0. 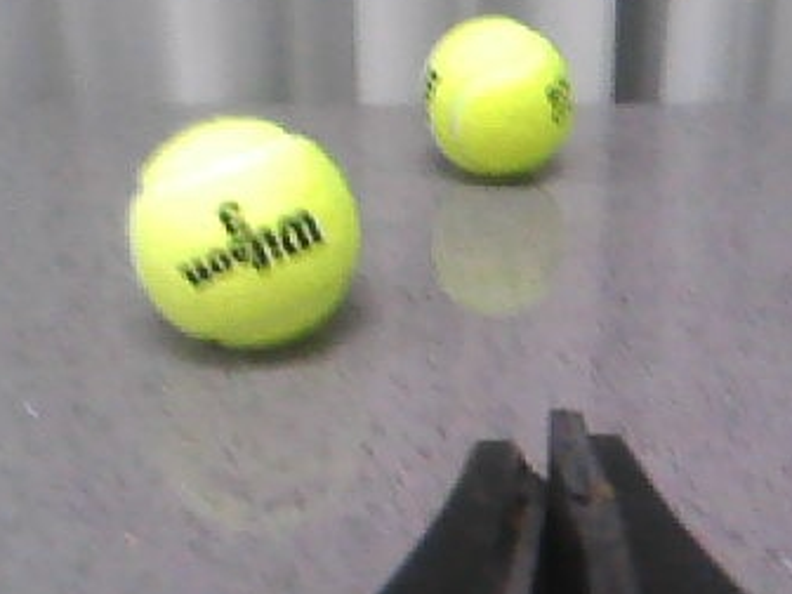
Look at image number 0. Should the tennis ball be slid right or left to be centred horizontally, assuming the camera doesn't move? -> Right.
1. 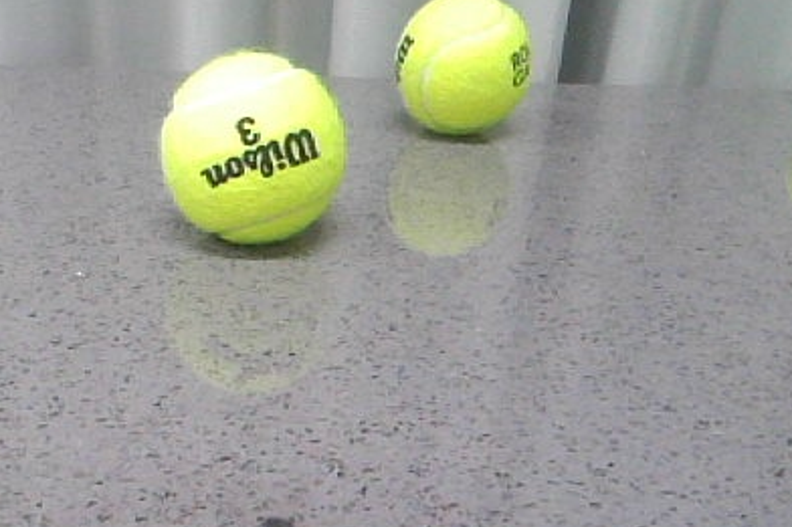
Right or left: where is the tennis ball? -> Left.
